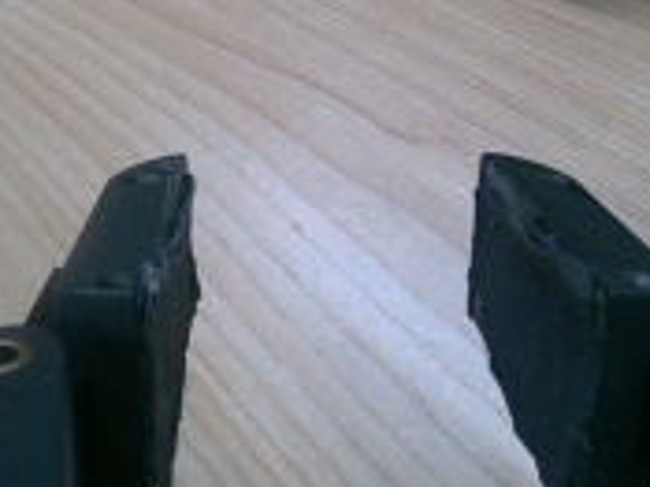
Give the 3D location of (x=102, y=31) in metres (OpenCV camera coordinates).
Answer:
(-0.067, -0.064, 0.234)

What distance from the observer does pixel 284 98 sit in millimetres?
204

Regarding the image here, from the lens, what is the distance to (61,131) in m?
0.217

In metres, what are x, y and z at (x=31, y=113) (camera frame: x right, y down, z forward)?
(-0.084, -0.037, 0.224)

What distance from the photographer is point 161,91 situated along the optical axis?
0.708ft

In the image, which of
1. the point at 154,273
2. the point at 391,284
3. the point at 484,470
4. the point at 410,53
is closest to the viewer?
the point at 154,273

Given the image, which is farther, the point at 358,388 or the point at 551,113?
the point at 551,113

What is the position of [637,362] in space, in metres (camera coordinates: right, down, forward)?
(0.028, 0.011, 0.076)

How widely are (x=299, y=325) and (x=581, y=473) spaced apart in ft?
0.311

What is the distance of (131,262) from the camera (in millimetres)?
76

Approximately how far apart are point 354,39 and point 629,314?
0.486ft

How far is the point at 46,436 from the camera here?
0.059 m

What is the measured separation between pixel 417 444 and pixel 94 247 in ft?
0.304

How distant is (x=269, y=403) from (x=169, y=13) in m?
0.125

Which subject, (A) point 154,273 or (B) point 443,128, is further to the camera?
(B) point 443,128

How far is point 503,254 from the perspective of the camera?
0.095 m

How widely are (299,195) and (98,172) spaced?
56mm

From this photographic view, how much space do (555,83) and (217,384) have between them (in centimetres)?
10.2

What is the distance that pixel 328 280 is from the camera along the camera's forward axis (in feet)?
0.575

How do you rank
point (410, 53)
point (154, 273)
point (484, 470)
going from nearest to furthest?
point (154, 273), point (484, 470), point (410, 53)

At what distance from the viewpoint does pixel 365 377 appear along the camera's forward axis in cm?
16.3

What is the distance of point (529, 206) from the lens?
0.090 meters

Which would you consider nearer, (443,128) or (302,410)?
(302,410)
